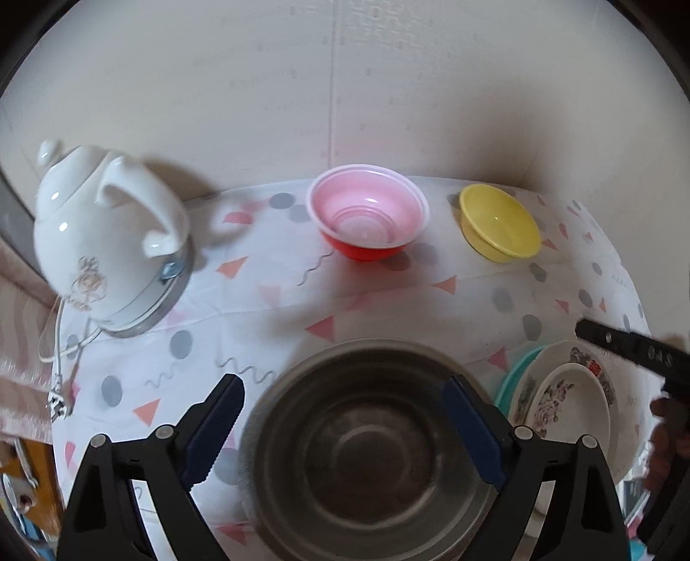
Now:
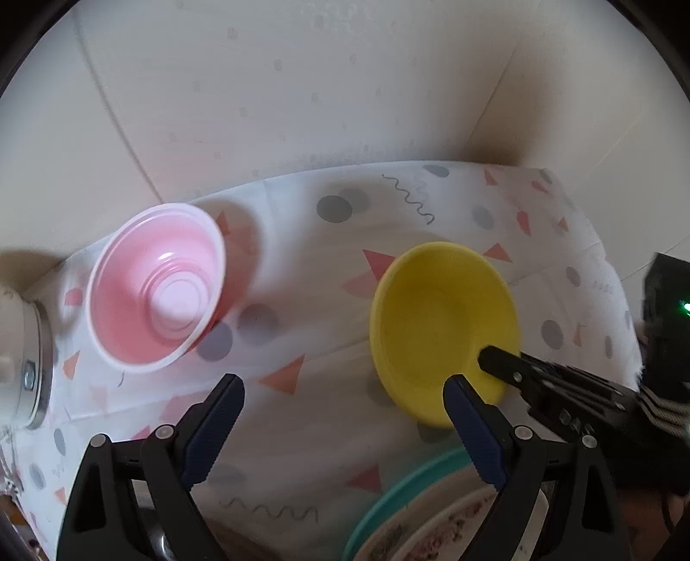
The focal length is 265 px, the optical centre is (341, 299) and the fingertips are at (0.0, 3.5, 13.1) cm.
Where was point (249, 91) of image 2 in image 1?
[417, 115]
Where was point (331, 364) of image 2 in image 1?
[472, 283]
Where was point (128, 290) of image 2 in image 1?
[324, 214]
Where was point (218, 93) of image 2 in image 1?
[400, 110]
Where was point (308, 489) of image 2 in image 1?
[466, 361]
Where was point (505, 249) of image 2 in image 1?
[553, 242]
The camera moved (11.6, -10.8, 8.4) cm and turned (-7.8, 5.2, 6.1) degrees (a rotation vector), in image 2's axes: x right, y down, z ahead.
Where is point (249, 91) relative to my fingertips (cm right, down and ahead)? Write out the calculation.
In image 1: (417, 115)
Lens distortion: too large to triangulate
Depth ≈ 14.9 cm
Right of the camera ≈ -7.1 cm
Down from the camera ≈ -16.1 cm
Offset = (right, down, depth) - fingertips = (-7.1, -16.1, 14.9) - (0.0, 3.5, 13.1) = (-7.1, -19.6, 1.8) cm
Is that point where the fingertips would close? no
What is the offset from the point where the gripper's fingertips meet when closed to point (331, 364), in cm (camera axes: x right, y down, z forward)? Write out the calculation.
In image 1: (472, 283)
Lens distortion: small
Corrected for the turn = (472, 283) rotated by (7.8, -5.2, -6.1) degrees = (441, 235)
Shift in y = 235 - 364 = -129 px
Pixels from centre = 235 - 299 = -64 px
Depth = (focal length · move down - pixels from centre · move ahead) / shift = (265 · (-10.8) - (-64) · 8.4) / (-129) = (-2862 - (-537.6)) / (-129) = -2324.4 / (-129) = 18.0 cm
Right of the camera = (x - centre x) · depth / focal length = (331 - 341) · 18.0 / 265 = -0.7 cm
Down from the camera = (y - centre y) · depth / focal length = (364 - 299) · 18.0 / 265 = 4.4 cm
Offset = (right, down, depth) - fingertips = (-0.7, 4.4, 18.0) - (0.0, 3.5, 13.1) = (-0.7, 0.9, 4.9) cm
Is that point where the fingertips would close? no
